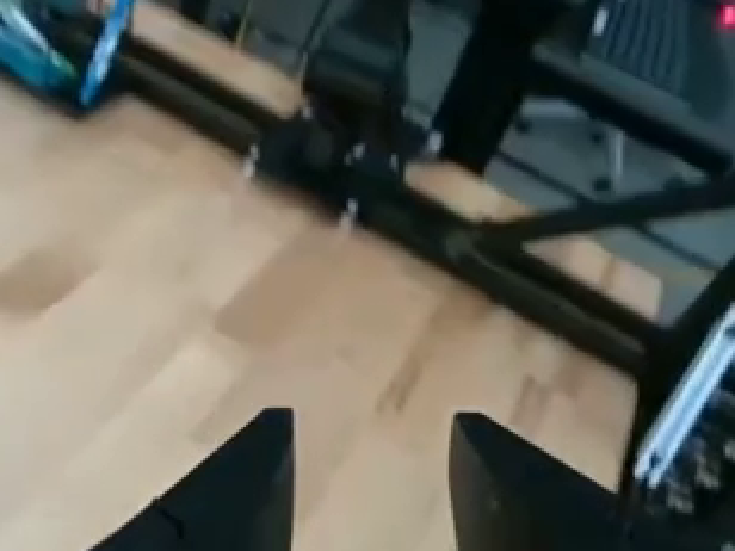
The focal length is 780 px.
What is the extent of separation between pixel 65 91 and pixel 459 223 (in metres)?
0.386

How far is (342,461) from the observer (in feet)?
1.739

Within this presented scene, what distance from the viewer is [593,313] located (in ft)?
2.396

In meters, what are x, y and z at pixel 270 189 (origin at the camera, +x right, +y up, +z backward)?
(-0.093, 0.080, -0.727)

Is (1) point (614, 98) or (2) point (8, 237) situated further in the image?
(1) point (614, 98)

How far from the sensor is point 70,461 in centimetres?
45.7

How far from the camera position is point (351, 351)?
61.1cm

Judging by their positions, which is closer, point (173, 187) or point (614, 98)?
point (173, 187)

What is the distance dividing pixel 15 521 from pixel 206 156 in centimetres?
40.5

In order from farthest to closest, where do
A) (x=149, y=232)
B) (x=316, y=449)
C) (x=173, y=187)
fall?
(x=173, y=187), (x=149, y=232), (x=316, y=449)

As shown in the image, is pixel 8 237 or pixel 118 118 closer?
pixel 8 237

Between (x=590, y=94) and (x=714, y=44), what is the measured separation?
1.058 ft

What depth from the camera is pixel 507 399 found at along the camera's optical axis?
635 mm

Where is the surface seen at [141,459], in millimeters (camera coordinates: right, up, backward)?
(-144, -117, -476)

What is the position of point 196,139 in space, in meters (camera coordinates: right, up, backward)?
(-0.167, 0.132, -0.744)

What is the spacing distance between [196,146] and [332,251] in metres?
0.174

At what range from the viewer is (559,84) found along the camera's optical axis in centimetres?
104.5

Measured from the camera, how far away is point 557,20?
40.25 inches

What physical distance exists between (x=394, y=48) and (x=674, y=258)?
217.6cm

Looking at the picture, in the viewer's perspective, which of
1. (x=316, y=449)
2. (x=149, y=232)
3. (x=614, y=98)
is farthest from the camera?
(x=614, y=98)

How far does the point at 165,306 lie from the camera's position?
0.576 meters

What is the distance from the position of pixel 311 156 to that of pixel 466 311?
8.00 inches

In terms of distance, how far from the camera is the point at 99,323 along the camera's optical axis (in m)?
0.542
